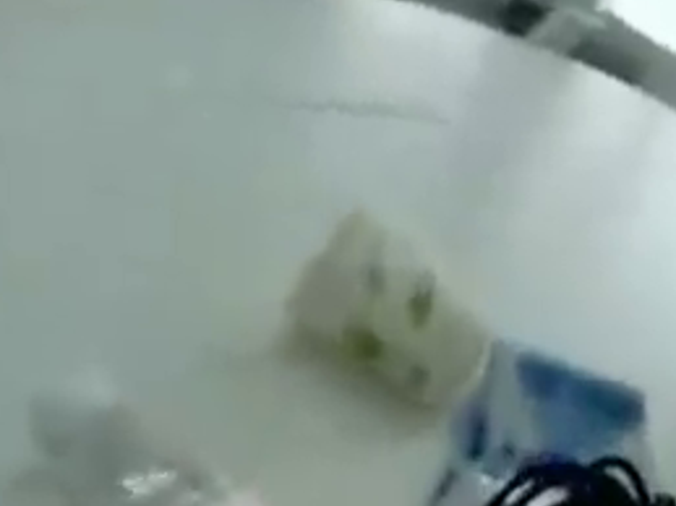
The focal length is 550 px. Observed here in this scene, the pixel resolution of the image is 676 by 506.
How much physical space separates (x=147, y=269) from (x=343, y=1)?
2.688 feet

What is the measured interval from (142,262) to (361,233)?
113 millimetres

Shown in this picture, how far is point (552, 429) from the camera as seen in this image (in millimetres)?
249

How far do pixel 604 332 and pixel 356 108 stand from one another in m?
0.30

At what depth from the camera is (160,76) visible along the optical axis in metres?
0.45

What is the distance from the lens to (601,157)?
0.70 m

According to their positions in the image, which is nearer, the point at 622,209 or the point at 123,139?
the point at 123,139

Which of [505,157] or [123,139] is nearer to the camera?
[123,139]

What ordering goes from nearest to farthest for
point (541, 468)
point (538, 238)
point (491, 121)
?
1. point (541, 468)
2. point (538, 238)
3. point (491, 121)

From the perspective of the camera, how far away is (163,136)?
366mm

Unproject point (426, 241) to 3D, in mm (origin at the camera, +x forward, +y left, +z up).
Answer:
(365, -59, 8)

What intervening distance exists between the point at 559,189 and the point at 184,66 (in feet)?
1.26

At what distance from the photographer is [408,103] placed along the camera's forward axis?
57.3 centimetres

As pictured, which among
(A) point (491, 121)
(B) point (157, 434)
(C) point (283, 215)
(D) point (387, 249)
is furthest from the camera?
(A) point (491, 121)

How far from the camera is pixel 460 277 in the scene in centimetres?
34.6

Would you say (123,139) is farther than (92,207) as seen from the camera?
Yes

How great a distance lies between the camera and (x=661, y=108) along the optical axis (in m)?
1.56

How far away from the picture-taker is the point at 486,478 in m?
0.22

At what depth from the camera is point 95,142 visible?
1.105ft

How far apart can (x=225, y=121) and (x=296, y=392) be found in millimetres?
249

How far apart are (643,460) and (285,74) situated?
450mm

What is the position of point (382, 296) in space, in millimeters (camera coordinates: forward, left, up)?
(226, -18, -17)

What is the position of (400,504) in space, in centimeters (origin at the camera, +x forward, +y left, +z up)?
(20.6, -2.7, -10.0)
